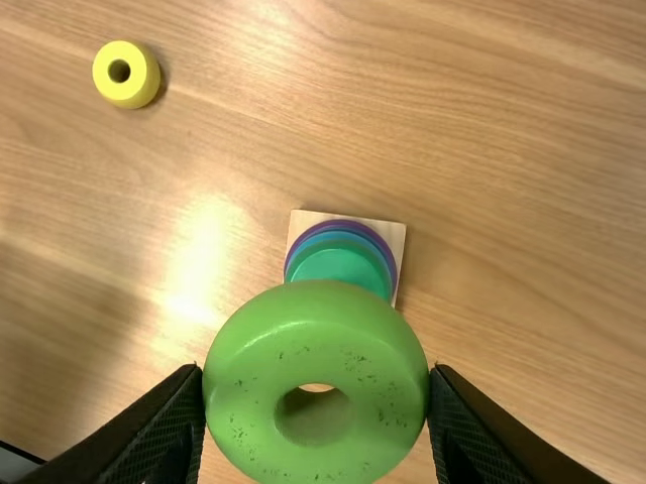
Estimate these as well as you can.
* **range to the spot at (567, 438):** 12 inches.
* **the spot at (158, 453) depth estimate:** 3 inches.
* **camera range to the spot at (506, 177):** 11 inches.
